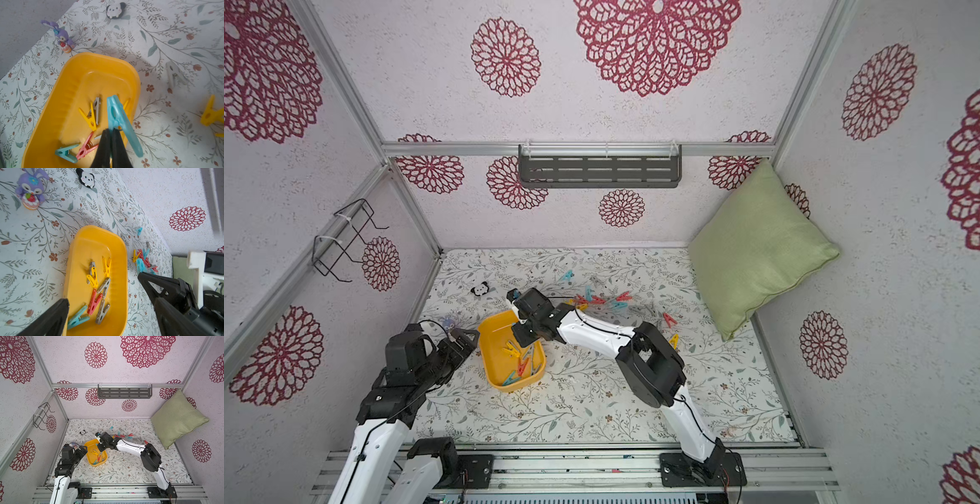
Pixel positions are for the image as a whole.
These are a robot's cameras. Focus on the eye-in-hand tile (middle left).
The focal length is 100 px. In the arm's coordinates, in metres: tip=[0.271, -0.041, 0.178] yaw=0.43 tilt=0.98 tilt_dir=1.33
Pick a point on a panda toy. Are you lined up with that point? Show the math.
Panda toy: pixel (86, 178)
Going straight down, the gripper lands at: (61, 286)
Gap right in the picture ≈ 0.033 m
Gap up in the picture ≈ 0.300 m
Picture right, in the arm's axes = (cos(yaw), sin(yaw)) = (cos(0.43), sin(0.43)) = (0.909, 0.417)
Picture up, in the arm's axes = (-sin(yaw), cos(yaw)) = (-0.417, 0.909)
Move = gap right × picture right + gap up × picture up = 0.033 × (0.909, 0.417) + 0.300 × (-0.417, 0.909) = (-0.095, 0.286) m
New position = tip + move = (0.271, -0.041) + (-0.095, 0.286) = (0.176, 0.245) m
Distance to move = √((-0.095)² + 0.286²) = 0.301 m
Lined up (within 0.02 m)? 0.301 ≥ 0.02, so no
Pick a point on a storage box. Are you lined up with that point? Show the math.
Storage box: pixel (90, 243)
Going straight down, the gripper lands at: (61, 286)
Gap right in the picture ≈ 0.060 m
Gap up in the picture ≈ 0.105 m
Picture right, in the arm's axes = (cos(yaw), sin(yaw)) = (cos(0.43), sin(0.43)) = (0.909, 0.417)
Picture up, in the arm's axes = (-sin(yaw), cos(yaw)) = (-0.417, 0.909)
Move = gap right × picture right + gap up × picture up = 0.060 × (0.909, 0.417) + 0.105 × (-0.417, 0.909) = (0.011, 0.120) m
New position = tip + move = (0.271, -0.041) + (0.011, 0.120) = (0.282, 0.079) m
Distance to move = √(0.011² + 0.120²) = 0.121 m
Lined up (within 0.02 m)? 0.121 ≥ 0.02, so no
